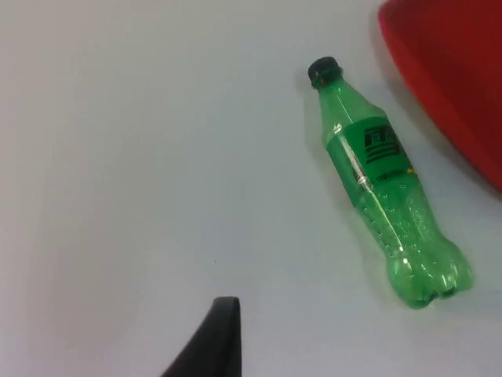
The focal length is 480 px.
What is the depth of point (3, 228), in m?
0.43
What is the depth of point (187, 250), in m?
0.42
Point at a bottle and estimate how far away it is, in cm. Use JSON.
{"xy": [427, 269], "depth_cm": 36.6}
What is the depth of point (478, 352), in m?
0.39
